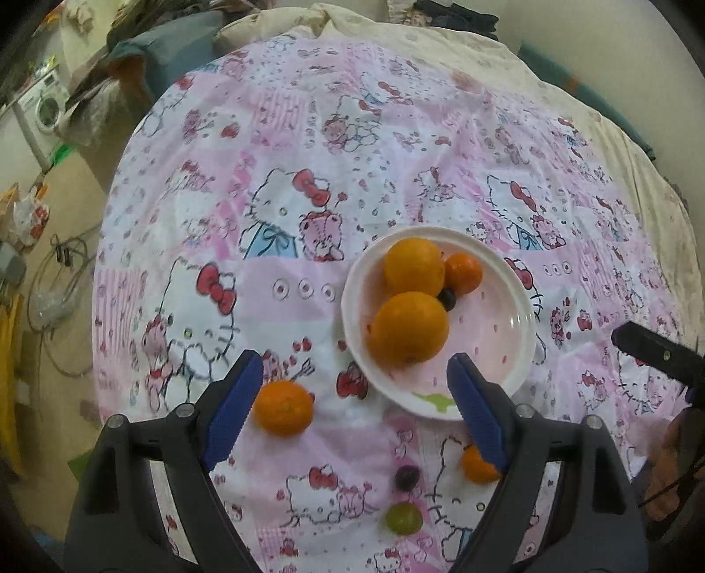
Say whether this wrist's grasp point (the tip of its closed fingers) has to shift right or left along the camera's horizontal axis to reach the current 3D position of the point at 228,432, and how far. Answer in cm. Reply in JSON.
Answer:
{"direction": "left", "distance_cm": 4.1}

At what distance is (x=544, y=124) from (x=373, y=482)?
870 millimetres

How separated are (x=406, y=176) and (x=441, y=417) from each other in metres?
0.279

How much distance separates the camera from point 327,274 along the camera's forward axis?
0.252m

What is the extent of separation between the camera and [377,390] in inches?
8.47

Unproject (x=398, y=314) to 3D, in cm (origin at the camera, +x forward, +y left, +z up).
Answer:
(19.9, -3.2, -2.3)

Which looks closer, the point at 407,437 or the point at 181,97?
the point at 407,437

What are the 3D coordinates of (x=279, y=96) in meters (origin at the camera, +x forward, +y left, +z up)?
(0.360, 0.124, 0.308)

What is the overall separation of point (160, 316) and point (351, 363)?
172 mm

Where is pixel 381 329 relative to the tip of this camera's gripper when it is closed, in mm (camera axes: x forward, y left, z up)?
(74, -21, 0)

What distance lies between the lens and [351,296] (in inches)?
9.36

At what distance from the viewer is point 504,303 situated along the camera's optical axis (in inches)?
10.43

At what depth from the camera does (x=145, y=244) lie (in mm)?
231

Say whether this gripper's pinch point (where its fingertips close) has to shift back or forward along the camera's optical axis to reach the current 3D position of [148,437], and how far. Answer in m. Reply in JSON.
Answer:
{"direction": "back", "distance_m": 0.078}

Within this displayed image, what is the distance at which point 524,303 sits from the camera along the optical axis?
0.822 ft

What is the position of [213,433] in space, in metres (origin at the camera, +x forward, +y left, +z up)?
(0.062, 0.041, -0.044)

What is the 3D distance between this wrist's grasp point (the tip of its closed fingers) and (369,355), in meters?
0.091

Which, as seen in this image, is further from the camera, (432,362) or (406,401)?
(432,362)

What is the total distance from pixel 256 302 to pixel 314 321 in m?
0.053

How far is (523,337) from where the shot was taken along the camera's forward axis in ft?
0.772

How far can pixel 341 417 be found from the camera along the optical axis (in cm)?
20.1

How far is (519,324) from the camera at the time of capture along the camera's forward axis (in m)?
0.245

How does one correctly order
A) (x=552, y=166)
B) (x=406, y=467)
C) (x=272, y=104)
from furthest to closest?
(x=552, y=166)
(x=272, y=104)
(x=406, y=467)

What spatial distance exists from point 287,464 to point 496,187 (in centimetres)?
43.3

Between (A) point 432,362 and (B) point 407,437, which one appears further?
(A) point 432,362

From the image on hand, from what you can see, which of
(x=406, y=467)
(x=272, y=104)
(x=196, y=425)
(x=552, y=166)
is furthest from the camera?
(x=552, y=166)

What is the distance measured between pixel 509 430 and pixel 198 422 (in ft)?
0.305
